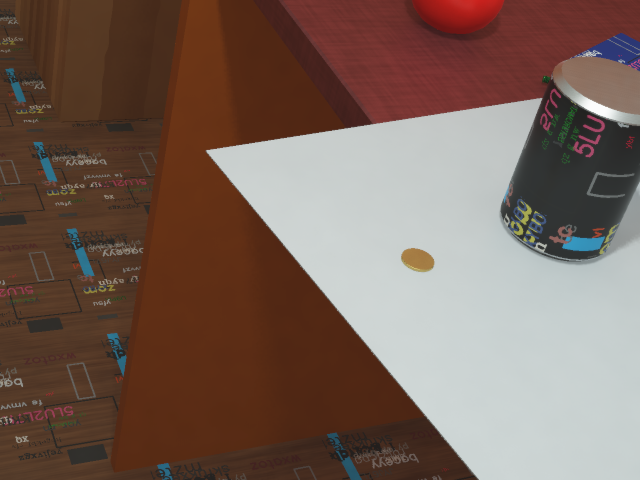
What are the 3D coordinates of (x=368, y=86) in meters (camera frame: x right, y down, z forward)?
(0.036, -0.114, 0.833)

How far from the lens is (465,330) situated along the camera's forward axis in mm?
632

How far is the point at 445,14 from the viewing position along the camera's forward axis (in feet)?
2.948

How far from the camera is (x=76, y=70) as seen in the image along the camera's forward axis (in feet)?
6.710

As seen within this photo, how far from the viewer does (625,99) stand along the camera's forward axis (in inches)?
25.80

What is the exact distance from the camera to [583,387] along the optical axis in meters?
0.615

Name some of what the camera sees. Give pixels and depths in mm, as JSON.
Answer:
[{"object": "can", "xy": [577, 161], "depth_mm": 661}]

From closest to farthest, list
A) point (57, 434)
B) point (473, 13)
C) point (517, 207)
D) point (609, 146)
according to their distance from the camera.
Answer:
point (609, 146)
point (517, 207)
point (473, 13)
point (57, 434)

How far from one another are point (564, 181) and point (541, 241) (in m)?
0.045

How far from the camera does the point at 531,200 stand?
0.692 meters

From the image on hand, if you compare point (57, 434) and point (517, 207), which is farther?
point (57, 434)

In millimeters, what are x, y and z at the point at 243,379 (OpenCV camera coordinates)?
(-100, 183, 1472)

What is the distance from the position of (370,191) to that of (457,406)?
0.614 ft

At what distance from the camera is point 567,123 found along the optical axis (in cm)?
65.6

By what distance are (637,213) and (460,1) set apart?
23.3 centimetres

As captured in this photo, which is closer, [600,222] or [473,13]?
[600,222]

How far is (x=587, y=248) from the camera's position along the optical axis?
69.8 centimetres

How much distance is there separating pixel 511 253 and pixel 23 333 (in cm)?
111.1
